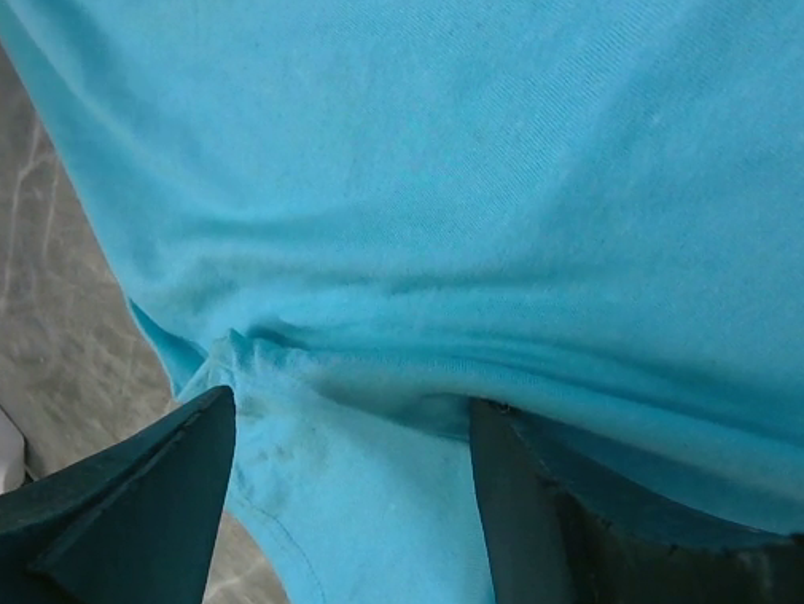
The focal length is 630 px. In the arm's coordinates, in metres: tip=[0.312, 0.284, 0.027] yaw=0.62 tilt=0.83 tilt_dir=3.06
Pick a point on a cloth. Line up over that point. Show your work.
Cloth: at (395, 184)
Spot straight below the gripper: (383, 385)
Gap right in the image ≈ 0.000 m
Gap up in the image ≈ 0.049 m
Image right, in the arm's axes = (cos(yaw), sin(yaw)) = (cos(0.62), sin(0.62)) = (0.814, 0.581)
Image up, in the arm's axes = (-sin(yaw), cos(yaw)) = (-0.581, 0.814)
Move = gap right * image right + gap up * image up = 0.000 * (0.814, 0.581) + 0.049 * (-0.581, 0.814) = (-0.028, 0.040) m
New position = tip + move = (0.312, 0.284) + (-0.028, 0.040) = (0.284, 0.324) m
Length of the move = sqrt((-0.028)^2 + 0.040^2) = 0.049 m
Lined up before the move (within 0.02 m)? 0.049 >= 0.02, so no
